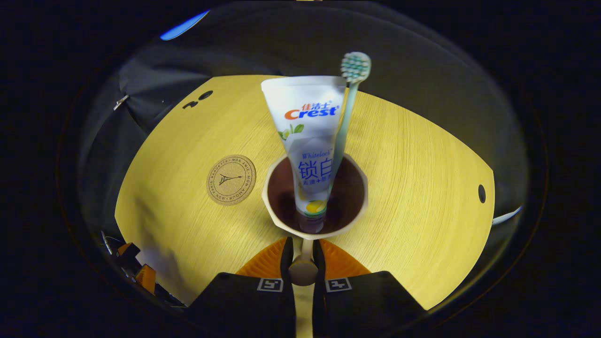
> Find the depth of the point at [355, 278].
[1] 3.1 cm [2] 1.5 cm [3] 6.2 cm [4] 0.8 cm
3
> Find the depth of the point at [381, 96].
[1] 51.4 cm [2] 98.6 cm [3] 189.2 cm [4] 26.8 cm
4
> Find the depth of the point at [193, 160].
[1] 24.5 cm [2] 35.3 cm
1
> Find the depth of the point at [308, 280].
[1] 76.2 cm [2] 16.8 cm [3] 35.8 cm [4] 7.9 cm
4
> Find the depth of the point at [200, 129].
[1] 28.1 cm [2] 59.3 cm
1
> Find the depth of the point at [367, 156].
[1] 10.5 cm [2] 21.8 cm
2
